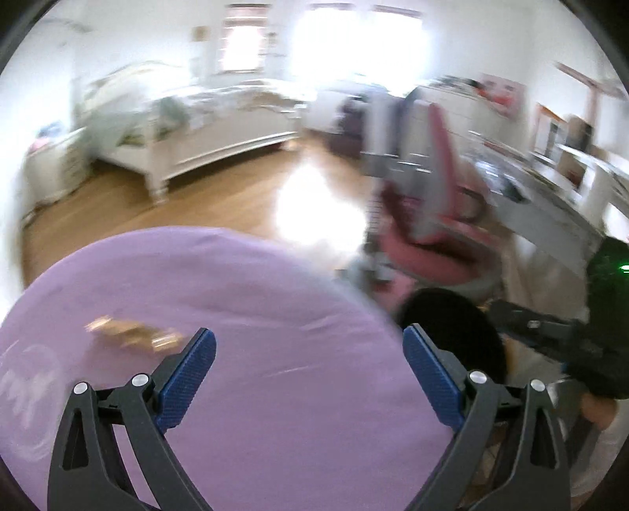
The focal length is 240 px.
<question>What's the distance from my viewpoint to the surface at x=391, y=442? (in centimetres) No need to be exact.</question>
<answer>15</answer>
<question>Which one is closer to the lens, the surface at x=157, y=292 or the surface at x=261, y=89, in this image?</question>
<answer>surface at x=157, y=292</answer>
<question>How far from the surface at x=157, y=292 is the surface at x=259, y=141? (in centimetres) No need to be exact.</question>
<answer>220</answer>
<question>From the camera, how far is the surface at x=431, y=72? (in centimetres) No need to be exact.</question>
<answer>208</answer>
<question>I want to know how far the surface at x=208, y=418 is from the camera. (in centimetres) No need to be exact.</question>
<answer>15</answer>
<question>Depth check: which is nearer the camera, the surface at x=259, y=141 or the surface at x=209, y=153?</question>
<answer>surface at x=209, y=153</answer>
